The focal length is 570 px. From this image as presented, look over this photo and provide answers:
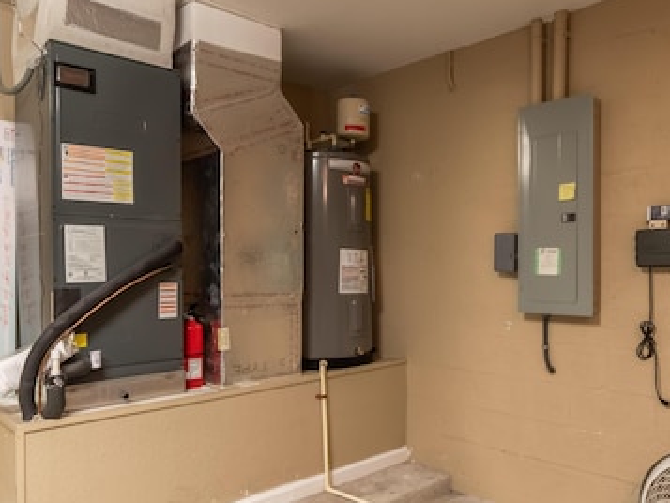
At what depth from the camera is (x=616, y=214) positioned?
2550 mm

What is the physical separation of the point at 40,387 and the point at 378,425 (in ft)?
5.84

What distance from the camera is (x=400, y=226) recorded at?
355cm

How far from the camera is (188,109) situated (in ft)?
8.80

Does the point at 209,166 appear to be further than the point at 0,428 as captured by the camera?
Yes

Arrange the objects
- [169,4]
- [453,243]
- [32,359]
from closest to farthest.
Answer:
[32,359], [169,4], [453,243]

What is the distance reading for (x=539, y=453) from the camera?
282 centimetres

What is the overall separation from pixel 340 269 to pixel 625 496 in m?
1.78

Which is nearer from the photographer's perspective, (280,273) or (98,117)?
(98,117)

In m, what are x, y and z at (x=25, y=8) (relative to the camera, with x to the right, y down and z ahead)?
(-1.32, -1.04, 2.55)

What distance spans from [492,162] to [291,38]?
4.25 ft

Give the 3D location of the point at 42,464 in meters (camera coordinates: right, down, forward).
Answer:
(-1.06, 0.78, 2.18)

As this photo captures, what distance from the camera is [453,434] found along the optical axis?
3231 millimetres

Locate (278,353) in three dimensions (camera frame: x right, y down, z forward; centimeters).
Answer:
(-28, 52, 295)

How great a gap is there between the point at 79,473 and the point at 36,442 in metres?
0.21

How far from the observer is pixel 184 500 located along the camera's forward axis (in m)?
2.51

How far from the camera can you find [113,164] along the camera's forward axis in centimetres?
246

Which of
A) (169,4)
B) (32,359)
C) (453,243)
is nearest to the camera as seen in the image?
(32,359)

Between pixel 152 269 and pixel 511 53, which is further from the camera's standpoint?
pixel 511 53

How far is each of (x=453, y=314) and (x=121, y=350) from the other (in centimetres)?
175

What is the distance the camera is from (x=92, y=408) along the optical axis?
93.4 inches

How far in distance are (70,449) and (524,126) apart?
243 cm

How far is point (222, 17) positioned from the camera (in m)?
2.77
